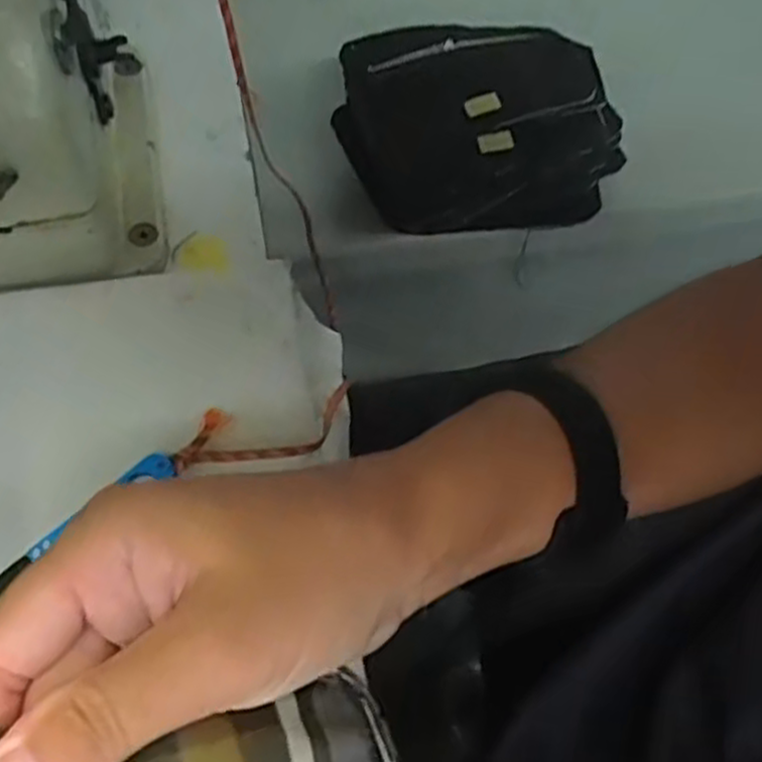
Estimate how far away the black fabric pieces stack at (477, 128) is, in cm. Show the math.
Edge pixels: (330, 124), (622, 124)
Physical span: about 25.3 cm
Apparent span = 622 - 330 = 292 px
Focal length: about 790 px
Depth = focal length * physical span / apparent span = 790 * 25.3 / 292 = 68.4 cm
